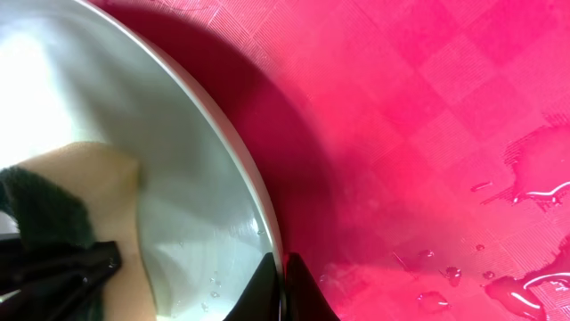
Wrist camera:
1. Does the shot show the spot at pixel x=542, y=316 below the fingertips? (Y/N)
Y
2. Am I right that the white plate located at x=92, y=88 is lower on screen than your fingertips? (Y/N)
N
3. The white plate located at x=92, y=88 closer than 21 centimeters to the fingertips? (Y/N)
Y
